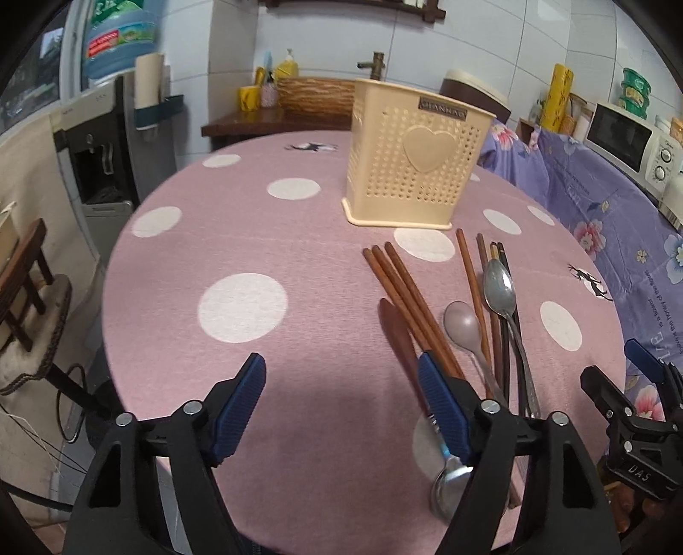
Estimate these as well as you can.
Tell me the distance from the viewpoint to the spot at (484, 281). Measure in centimeters. Answer: 21.6 cm
Is the camera closer to the spot at (210, 217) than to the spot at (186, 137)? Answer: yep
I'm trying to tell which is farther from the camera, the spot at (206, 94) or the spot at (316, 198). Answer: the spot at (206, 94)
If I'm looking through this camera, how far away is the spot at (457, 92)? Measure in centimeters. Answer: 70.7 cm
Based on this photo, what's the distance between the spot at (316, 198) and the spot at (457, 92)? Measure in centimeters. Answer: 86.5 cm
